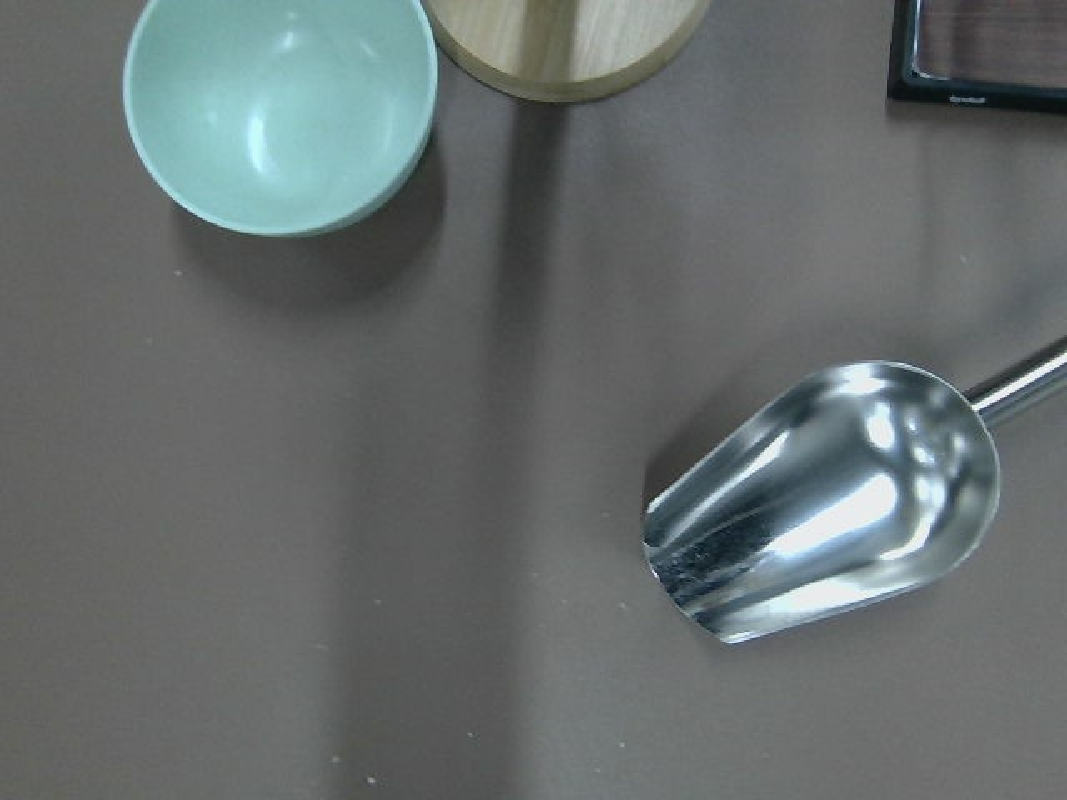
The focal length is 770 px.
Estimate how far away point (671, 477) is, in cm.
35.8
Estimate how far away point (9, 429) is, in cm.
38.0
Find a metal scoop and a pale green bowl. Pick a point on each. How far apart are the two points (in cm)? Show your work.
Metal scoop: pixel (857, 487), depth ≈ 33.1 cm
Pale green bowl: pixel (279, 115), depth ≈ 37.3 cm
Offset across the image ≈ 31.6 cm
Depth offset = 37.3 - 33.1 = 4.2 cm
Total distance = sqrt(offset across the image^2 + depth offset^2) = sqrt(31.6^2 + 4.2^2) = 31.9 cm
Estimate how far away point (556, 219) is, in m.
0.368
